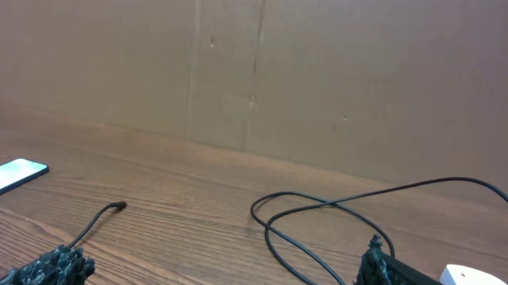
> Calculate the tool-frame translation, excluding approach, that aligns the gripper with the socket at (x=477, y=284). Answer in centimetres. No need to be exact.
28cm to the right; 18cm down
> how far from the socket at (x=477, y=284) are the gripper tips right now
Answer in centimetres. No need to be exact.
37cm
